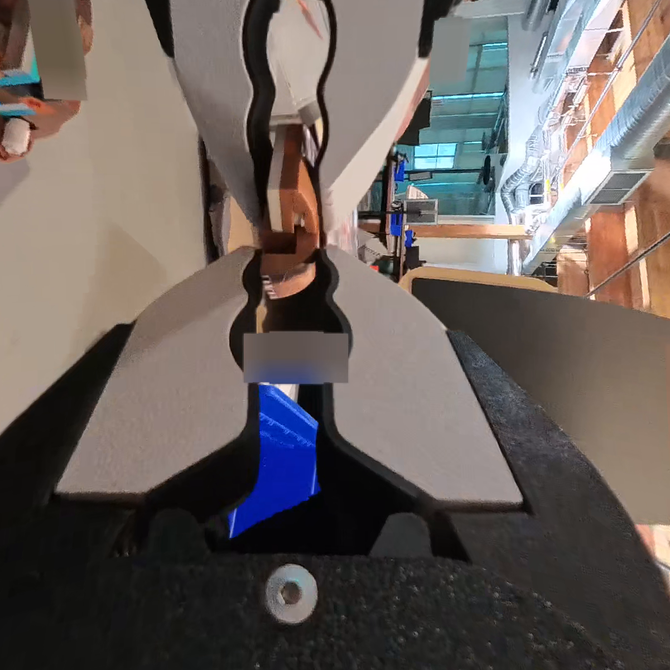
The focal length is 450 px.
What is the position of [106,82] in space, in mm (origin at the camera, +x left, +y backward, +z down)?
(126, -219, -139)

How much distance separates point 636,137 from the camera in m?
3.691

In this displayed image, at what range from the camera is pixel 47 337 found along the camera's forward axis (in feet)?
0.667

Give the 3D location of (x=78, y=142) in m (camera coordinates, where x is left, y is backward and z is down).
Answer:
(0.131, -0.206, -0.099)

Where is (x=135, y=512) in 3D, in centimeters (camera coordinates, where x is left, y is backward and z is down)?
(2.8, -6.3, 2.4)

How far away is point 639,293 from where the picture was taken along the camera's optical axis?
15.959 ft

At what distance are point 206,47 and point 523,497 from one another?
0.405 feet

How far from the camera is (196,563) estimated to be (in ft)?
0.179

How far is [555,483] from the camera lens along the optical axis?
2.89 inches

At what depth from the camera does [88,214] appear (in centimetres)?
22.0

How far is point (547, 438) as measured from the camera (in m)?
0.080

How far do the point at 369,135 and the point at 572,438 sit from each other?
24.74 inches

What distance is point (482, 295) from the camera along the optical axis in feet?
2.115

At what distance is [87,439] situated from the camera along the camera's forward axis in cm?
6.9
